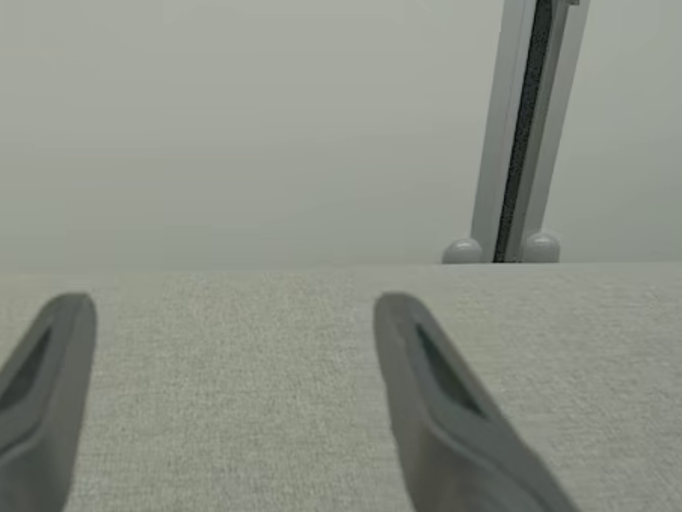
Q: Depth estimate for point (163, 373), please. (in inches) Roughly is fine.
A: around 13 in
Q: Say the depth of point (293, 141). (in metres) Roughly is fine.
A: around 0.69 m
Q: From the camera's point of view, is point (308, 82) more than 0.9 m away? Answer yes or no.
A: no
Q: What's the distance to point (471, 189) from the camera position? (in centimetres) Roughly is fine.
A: around 75 cm
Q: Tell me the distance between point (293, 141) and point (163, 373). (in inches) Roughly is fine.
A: around 16 in
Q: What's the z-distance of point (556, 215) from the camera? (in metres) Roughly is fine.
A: around 0.79 m
